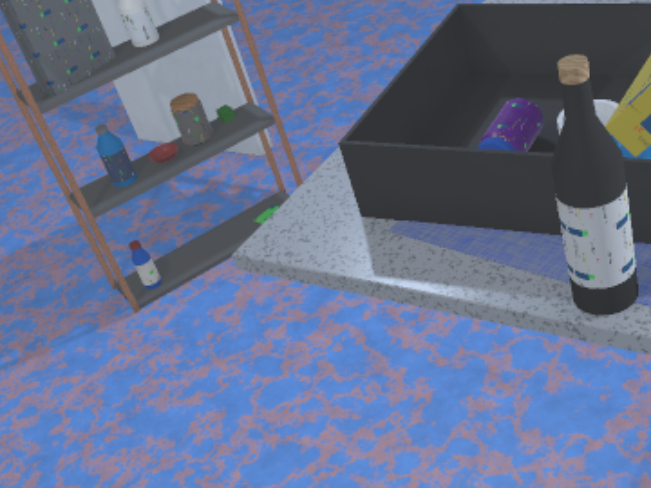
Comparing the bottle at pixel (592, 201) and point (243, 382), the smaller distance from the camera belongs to the bottle at pixel (592, 201).
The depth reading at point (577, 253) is 3.7 feet.
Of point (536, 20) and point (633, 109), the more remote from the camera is point (536, 20).
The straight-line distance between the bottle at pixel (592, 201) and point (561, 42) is 1.9 feet.
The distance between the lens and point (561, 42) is 5.2 feet.
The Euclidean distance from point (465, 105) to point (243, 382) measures 4.0 feet.
